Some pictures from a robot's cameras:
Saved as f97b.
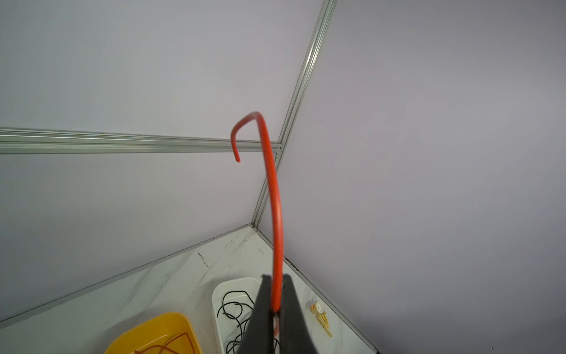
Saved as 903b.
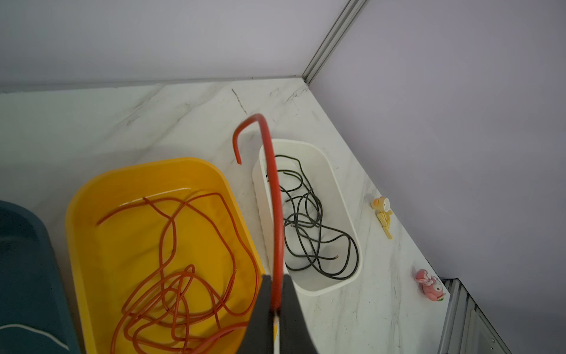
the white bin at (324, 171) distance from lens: 416 millimetres
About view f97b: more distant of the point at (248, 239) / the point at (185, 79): the point at (248, 239)
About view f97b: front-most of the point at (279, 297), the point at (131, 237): the point at (279, 297)
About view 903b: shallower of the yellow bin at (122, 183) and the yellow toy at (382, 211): the yellow bin
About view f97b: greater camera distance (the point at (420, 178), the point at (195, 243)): the point at (195, 243)
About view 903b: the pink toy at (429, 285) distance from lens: 453 millimetres
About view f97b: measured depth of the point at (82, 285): 523 millimetres
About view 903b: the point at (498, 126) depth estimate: 419 millimetres
